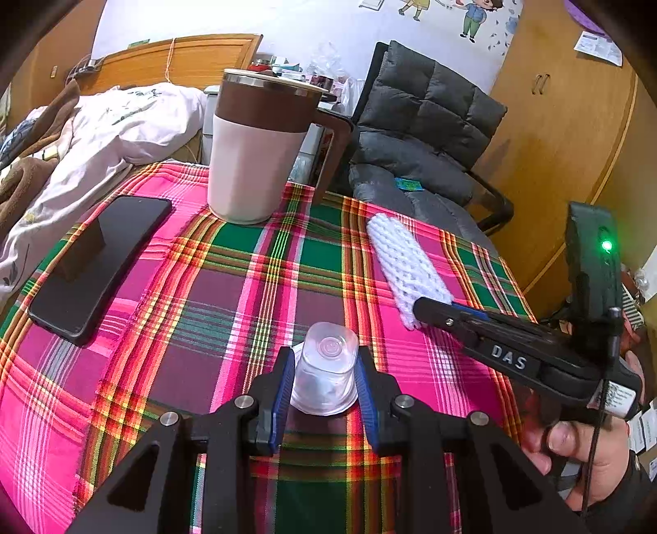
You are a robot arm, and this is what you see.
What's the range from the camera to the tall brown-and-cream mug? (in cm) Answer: 16.7cm
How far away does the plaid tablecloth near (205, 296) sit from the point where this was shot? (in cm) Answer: 15.6cm
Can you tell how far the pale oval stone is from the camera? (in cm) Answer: Not in view
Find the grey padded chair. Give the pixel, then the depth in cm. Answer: (418, 136), 60.8cm
